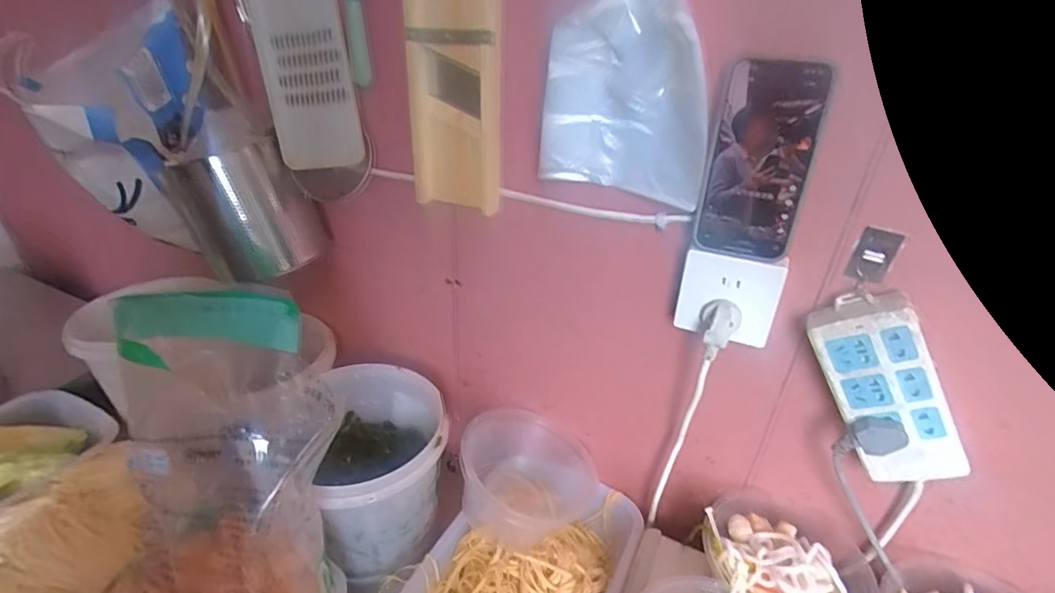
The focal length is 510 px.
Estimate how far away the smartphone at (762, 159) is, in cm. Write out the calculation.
Edge pixels: (783, 59), (742, 258)
True size across the line of sight ≈ 17.0 cm
Size in the image = sqrt((783 - 742)^2 + (258 - 59)^2) = 203 px
Distance from the camera = focal length * true size / size in the image = 510 * 17.0 / 203 = 42.7 cm
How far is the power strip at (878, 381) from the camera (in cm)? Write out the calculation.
Edge pixels: (850, 291), (917, 481)
True size across the line of sight ≈ 18.1 cm
Size in the image = sqrt((917 - 850)^2 + (481 - 291)^2) = 201 px
Distance from the camera = focal length * true size / size in the image = 510 * 18.1 / 201 = 45.9 cm
